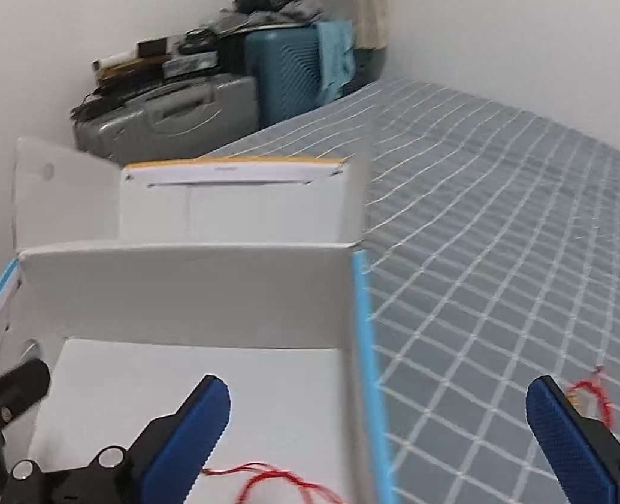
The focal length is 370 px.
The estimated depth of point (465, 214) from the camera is 562 millimetres.
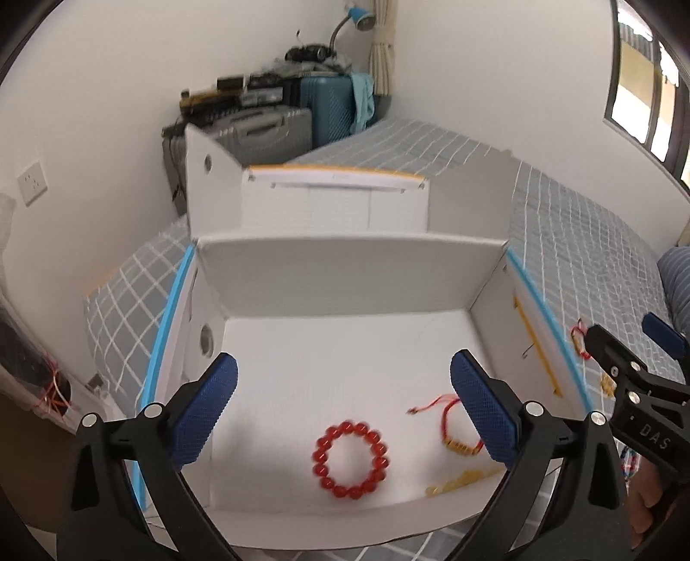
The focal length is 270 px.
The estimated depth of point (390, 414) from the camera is 243 millimetres.
